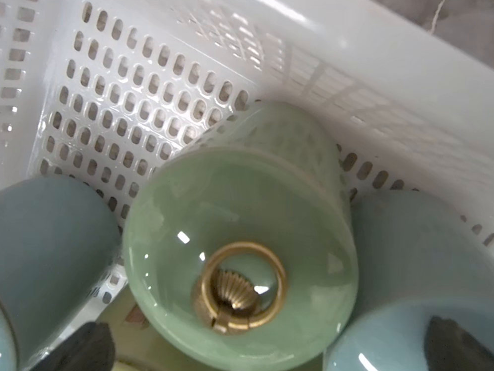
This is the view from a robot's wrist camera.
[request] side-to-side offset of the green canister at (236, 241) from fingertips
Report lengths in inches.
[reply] 0.4 inches to the left
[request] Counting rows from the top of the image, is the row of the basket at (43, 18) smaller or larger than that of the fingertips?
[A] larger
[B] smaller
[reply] [B]
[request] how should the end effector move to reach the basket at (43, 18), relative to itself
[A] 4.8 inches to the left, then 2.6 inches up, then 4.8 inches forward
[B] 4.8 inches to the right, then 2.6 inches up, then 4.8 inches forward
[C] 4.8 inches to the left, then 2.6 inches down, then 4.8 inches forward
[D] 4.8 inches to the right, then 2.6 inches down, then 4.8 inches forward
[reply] [A]
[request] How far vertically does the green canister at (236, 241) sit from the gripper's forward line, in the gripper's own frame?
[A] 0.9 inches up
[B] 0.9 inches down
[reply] [A]
